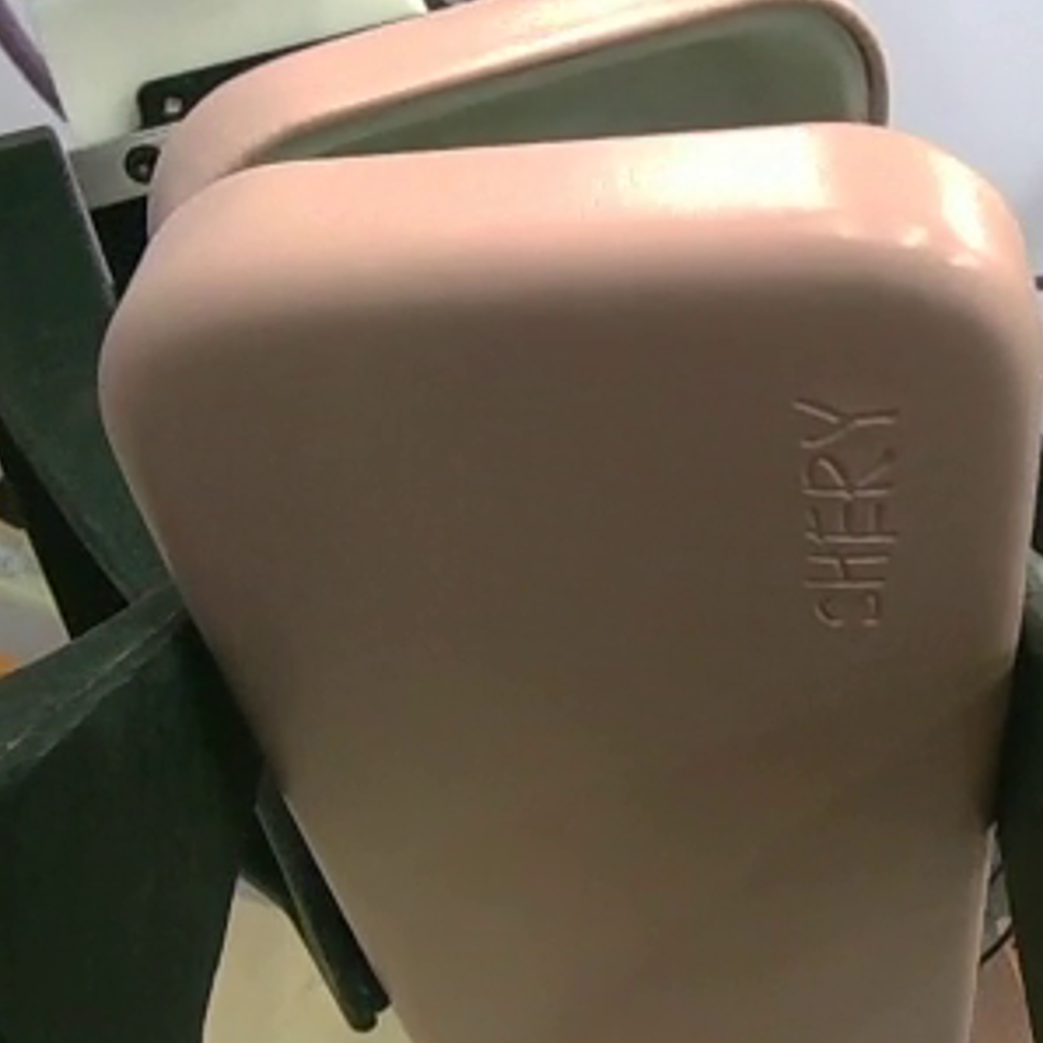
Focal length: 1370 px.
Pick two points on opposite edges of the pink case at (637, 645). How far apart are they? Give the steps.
Real span ~ 6.7 cm
Edge pixels: (201, 622), (1008, 666)
Span in pixels = sqrt((1008 - 201)**2 + (666 - 622)**2) = 808 px
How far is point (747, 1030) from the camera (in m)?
0.150
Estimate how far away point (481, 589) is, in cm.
10.7
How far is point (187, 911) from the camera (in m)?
0.111
